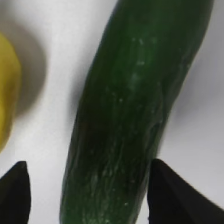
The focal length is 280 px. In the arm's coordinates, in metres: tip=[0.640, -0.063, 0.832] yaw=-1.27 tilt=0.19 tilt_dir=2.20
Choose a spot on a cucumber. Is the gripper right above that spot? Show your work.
Cucumber: pixel (131, 119)
Spot straight below the gripper: (86, 179)
Offset right in the image ≈ 0.016 m
Offset up in the image ≈ 0.032 m
Image right, in the arm's axes = (cos(yaw), sin(yaw)) = (cos(-1.27), sin(-1.27)) = (0.296, -0.955)
Image up, in the arm's axes = (-sin(yaw), cos(yaw)) = (0.955, 0.296)
Move = offset right × image right + offset up × image up = 0.016 × (0.296, -0.955) + 0.032 × (0.955, 0.296) = (0.035, -0.006) m
Goal = tip + move = (0.640, -0.063) + (0.035, -0.006) = (0.675, -0.069) m
Length of the move = √(0.035² + (-0.006)²) = 0.036 m
Lined up (within 0.02 m)? 0.036 ≥ 0.02, so no
